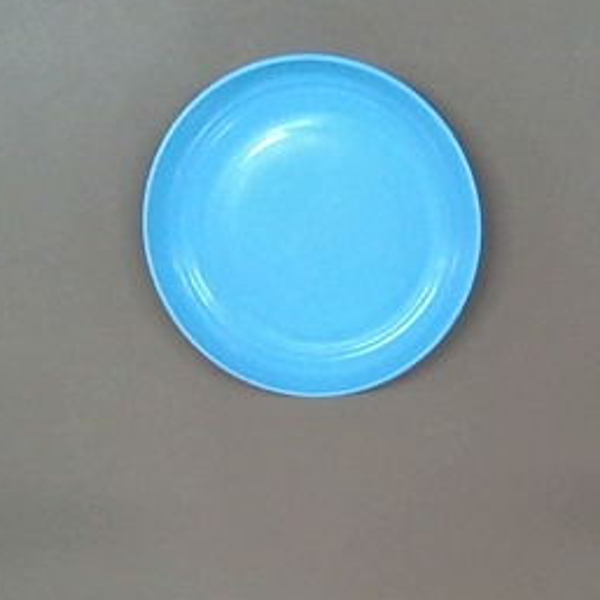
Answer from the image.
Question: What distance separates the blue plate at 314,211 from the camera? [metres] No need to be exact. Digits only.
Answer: 0.54

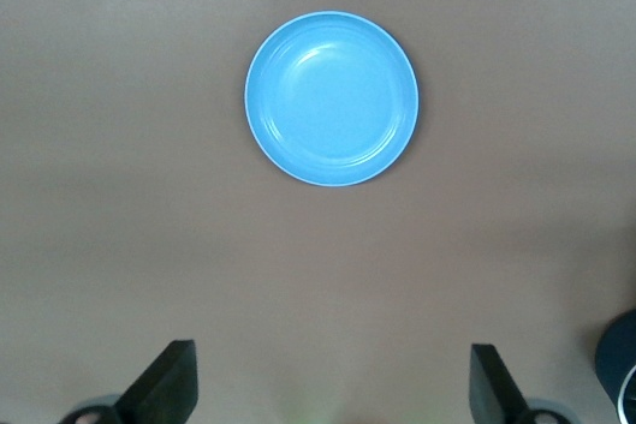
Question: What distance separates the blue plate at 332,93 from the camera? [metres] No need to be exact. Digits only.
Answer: 0.54

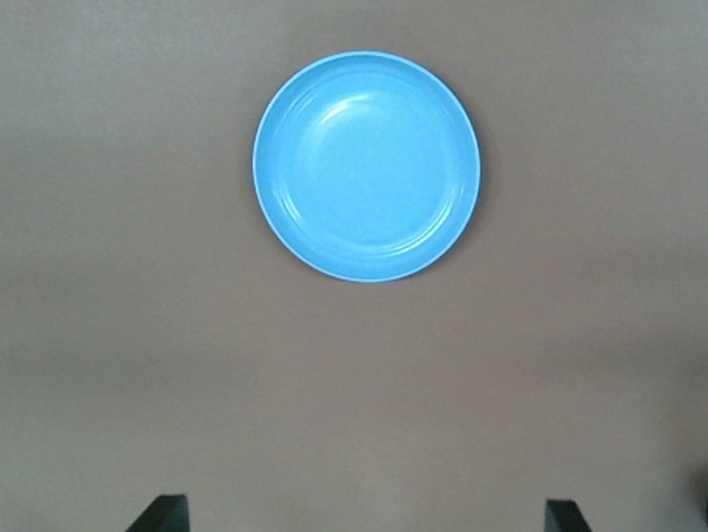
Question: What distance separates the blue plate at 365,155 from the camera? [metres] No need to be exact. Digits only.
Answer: 0.54

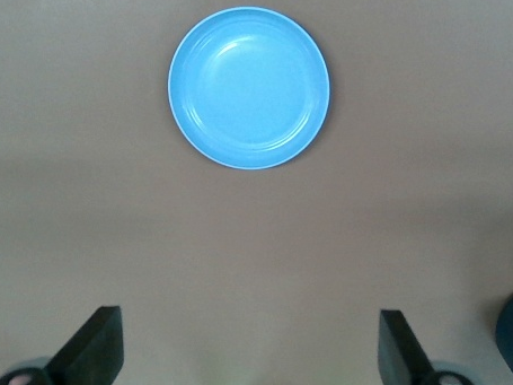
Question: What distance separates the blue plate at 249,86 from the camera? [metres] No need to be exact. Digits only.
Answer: 0.55

